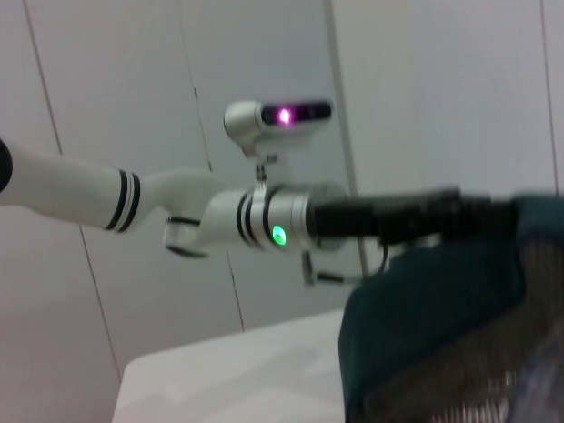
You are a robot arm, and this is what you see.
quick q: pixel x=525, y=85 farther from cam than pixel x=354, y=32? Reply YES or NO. NO
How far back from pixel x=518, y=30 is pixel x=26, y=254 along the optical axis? 0.77m
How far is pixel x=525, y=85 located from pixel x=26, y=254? 1.26m
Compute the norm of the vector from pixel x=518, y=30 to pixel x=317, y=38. 0.67m
